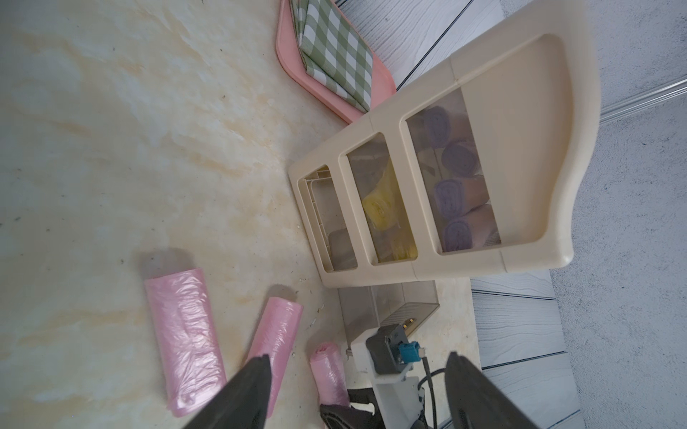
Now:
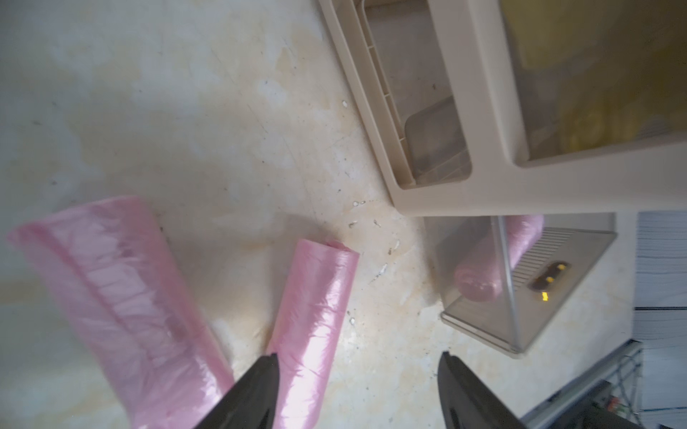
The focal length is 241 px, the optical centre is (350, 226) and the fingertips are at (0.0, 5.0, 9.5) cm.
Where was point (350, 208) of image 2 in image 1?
[297, 282]
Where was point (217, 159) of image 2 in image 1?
[231, 251]
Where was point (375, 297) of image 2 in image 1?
[308, 339]
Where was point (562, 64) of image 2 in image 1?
[384, 230]
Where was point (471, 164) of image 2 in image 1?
[357, 262]
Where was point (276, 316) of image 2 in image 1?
[249, 346]
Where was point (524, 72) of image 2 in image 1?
[373, 230]
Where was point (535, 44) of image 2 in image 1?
[376, 221]
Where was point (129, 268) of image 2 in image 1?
[199, 302]
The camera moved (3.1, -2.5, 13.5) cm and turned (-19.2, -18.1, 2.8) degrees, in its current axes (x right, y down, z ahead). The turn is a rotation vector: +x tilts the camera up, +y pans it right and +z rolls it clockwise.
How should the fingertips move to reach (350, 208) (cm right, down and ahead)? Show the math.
In image 1: (297, 282)
Lens distortion: small, but non-square pixels can throw off triangulation
Depth by eye ≈ 16.8 cm
Right of the camera = (x - centre x) · depth / focal length = (350 - 350) · 16.8 / 241 = 0.0 cm
Down from the camera = (y - centre y) · depth / focal length = (208 - 226) · 16.8 / 241 = -1.3 cm
From the fingertips = (right, down, depth) - fingertips = (0.0, -1.3, 16.8) - (0.0, 5.0, 9.5) = (0.0, -6.3, 7.3) cm
Between the fingers? no
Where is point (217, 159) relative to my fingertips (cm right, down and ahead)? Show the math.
In image 1: (231, 251)
Lens distortion: small
With the camera's turn undone = (231, 251) rotated by (19.2, 18.1, -2.8) degrees = (314, 174)
Parallax in x = 314 - 217 = 97 px
Pixels from centre = 314 - 350 = -36 px
Depth = (focal length · move right - pixels from centre · move ahead) / parallax = (241 · 3.1 - (-36) · 13.5) / 97 = (747.1 - (-486)) / 97 = 1233.1 / 97 = 12.7 cm
Right of the camera ≈ -7.1 cm
Down from the camera ≈ -3.3 cm
From the fingertips = (right, down, depth) - fingertips = (-7.1, -3.3, 12.7) - (0.0, 5.0, 9.5) = (-7.1, -8.3, 3.2) cm
Between the fingers? no
